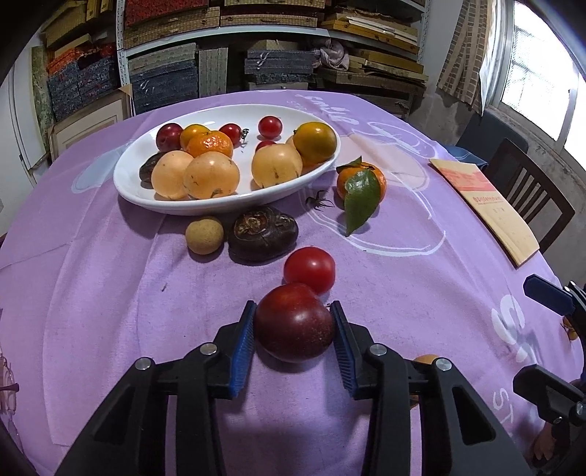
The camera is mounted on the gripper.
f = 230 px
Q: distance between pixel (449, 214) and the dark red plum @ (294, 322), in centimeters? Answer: Looks like 23.0 cm.
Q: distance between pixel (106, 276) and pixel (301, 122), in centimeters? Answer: Looks like 29.1 cm.
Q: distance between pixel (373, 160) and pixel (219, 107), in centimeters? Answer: Looks like 24.7 cm.
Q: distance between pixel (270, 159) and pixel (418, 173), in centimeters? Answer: Looks like 21.9 cm.
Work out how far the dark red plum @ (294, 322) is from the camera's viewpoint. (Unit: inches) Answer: I'd estimate 3.6 in.
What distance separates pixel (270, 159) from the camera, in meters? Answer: I'd say 0.168 m.
